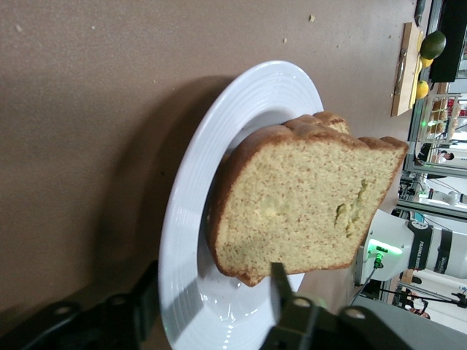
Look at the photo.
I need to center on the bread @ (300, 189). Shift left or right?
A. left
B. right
B
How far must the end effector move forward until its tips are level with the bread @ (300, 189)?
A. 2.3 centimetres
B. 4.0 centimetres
A
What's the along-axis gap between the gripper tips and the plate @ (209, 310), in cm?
1.7 centimetres
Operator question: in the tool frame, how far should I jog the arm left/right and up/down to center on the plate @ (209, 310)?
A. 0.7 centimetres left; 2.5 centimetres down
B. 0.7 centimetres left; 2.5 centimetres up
A
